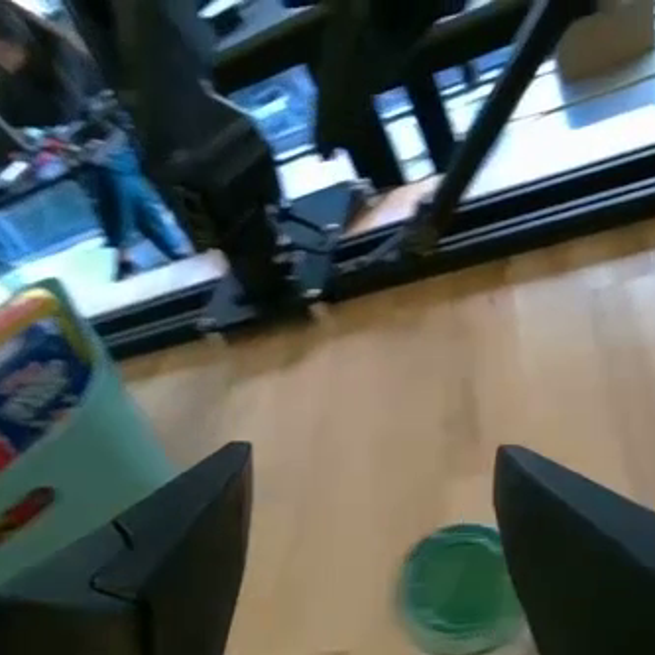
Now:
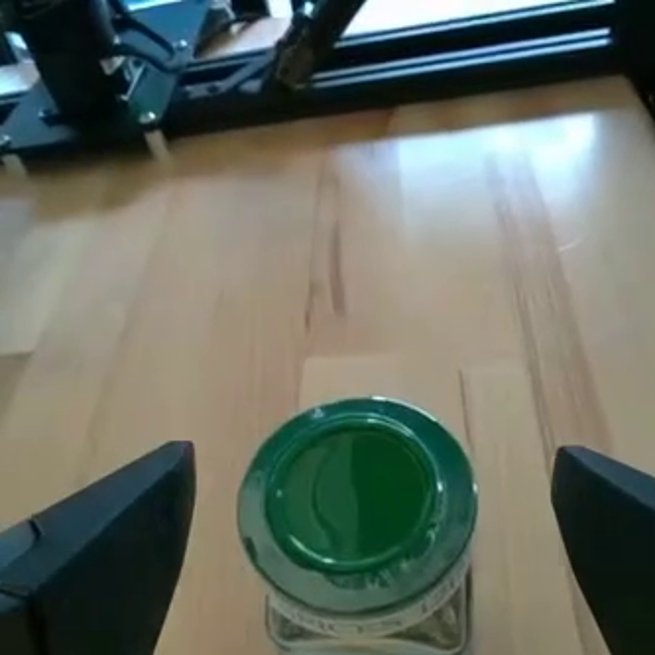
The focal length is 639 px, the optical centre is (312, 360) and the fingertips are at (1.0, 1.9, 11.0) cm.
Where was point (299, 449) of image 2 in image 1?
[428, 557]
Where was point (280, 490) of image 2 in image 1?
[417, 583]
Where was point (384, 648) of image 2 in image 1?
out of view
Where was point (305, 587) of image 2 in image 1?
[431, 640]
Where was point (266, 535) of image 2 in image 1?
[406, 609]
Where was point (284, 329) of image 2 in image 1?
[430, 457]
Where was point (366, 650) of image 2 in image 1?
out of view
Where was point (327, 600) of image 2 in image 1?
[443, 648]
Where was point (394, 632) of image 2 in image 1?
out of view
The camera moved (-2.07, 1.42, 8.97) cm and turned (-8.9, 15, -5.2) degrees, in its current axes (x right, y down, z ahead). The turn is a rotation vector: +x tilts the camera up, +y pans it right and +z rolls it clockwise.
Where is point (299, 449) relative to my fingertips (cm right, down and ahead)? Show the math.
In image 1: (428, 557)
Lens distortion: small
Corrected for the turn = (428, 557) rotated by (8.9, -15, 5.2) degrees = (245, 453)
Disparity in x = 245 - 299 = -54 px
Pixels from centre = 245 - 312 = -67 px
Depth = (focal length · move right - pixels from centre · move ahead) / disparity = (639 · (-2.07) - (-67) · 8.97) / (-54) = (-1322.73 - (-600.99)) / (-54) = -721.74 / (-54) = 13.4 cm
Right of the camera = (x - centre x) · depth / focal length = (299 - 312) · 13.4 / 639 = -0.3 cm
Down from the camera = (y - centre y) · depth / focal length = (449 - 360) · 13.4 / 639 = 1.9 cm
Offset = (right, down, depth) - fingertips = (-0.3, 1.9, 13.4) - (1.0, 1.9, 11.0) = (-1.3, 0.0, 2.4) cm
If I closed now, would that point be between the fingertips? no
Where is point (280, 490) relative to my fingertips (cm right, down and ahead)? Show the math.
In image 1: (417, 583)
Lens distortion: small
Corrected for the turn = (417, 583) rotated by (8.9, -15, 5.2) degrees = (232, 476)
Disparity in x = 232 - 280 = -48 px
Pixels from centre = 232 - 312 = -80 px
Depth = (focal length · move right - pixels from centre · move ahead) / disparity = (639 · (-2.07) - (-80) · 8.97) / (-48) = (-1322.73 - (-717.6)) / (-48) = -605.13 / (-48) = 12.6 cm
Right of the camera = (x - centre x) · depth / focal length = (280 - 312) · 12.6 / 639 = -0.6 cm
Down from the camera = (y - centre y) · depth / focal length = (490 - 360) · 12.6 / 639 = 2.6 cm
Offset = (right, down, depth) - fingertips = (-0.6, 2.6, 12.6) - (1.0, 1.9, 11.0) = (-1.6, 0.7, 1.6) cm
If I closed now, would that point be between the fingertips? maybe
